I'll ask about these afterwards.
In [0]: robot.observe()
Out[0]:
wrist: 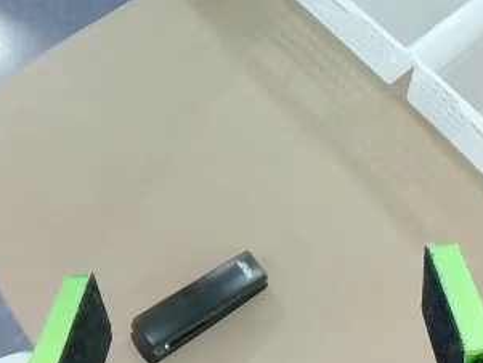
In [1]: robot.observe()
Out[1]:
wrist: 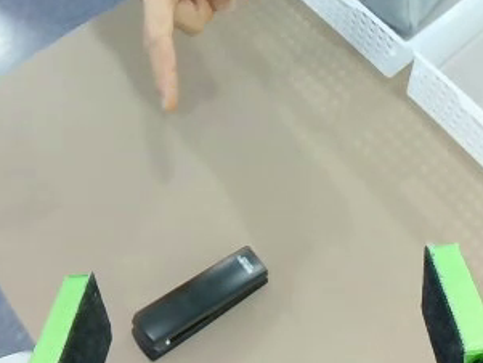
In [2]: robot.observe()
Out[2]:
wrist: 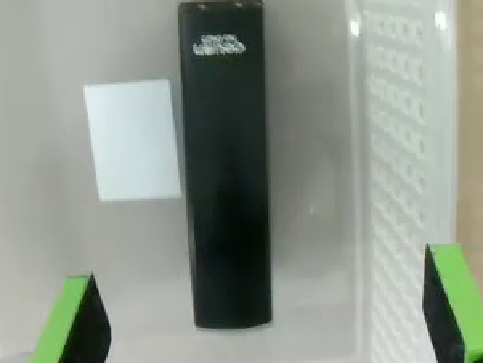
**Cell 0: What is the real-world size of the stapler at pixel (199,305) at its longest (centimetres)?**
roughly 11.8cm

